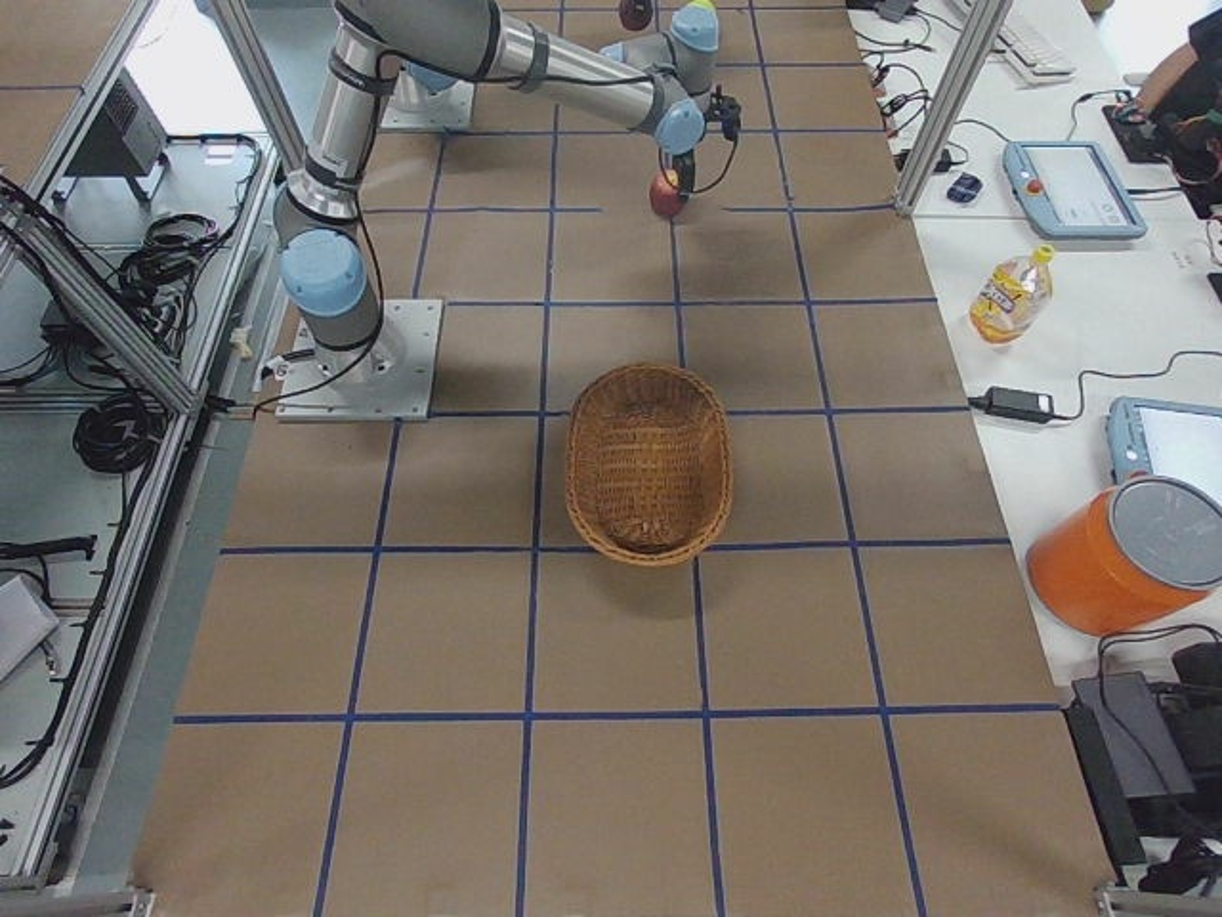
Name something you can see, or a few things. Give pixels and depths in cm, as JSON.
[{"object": "aluminium frame post", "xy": [967, 69], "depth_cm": 113.8}, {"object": "white keyboard", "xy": [1037, 67], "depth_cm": 170.9}, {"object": "orange bucket with grey lid", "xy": [1125, 556], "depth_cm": 91.9}, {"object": "yellow juice bottle", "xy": [1018, 289], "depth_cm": 124.8}, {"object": "black power adapter", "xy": [1028, 405], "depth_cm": 125.4}, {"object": "dark blue small pouch", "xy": [963, 191], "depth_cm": 151.9}]
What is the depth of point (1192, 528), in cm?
93.2
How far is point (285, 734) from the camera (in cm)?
93.2
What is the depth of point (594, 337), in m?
1.260
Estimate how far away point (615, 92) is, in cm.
95.8
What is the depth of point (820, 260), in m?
1.346
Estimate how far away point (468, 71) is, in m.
0.848
